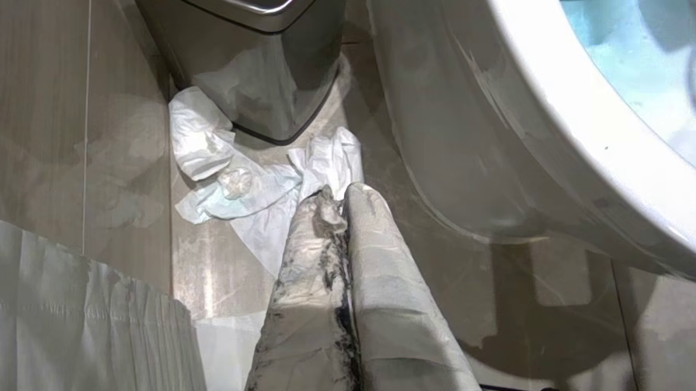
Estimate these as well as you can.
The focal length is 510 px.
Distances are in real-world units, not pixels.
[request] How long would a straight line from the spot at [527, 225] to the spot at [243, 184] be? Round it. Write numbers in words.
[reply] thirty-seven centimetres
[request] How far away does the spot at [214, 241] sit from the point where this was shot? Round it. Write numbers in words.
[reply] sixty-eight centimetres
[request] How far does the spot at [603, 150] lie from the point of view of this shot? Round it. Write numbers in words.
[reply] thirty-one centimetres
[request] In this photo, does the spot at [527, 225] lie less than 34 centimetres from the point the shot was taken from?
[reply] no
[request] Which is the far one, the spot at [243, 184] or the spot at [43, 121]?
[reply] the spot at [243, 184]
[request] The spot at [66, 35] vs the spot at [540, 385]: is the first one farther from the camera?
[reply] no
